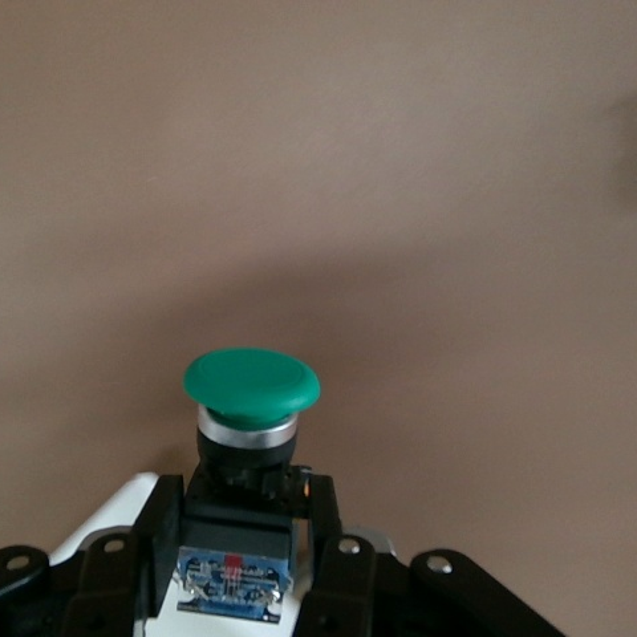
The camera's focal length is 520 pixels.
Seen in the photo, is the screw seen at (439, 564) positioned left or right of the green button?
right
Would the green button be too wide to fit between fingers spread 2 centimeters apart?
yes
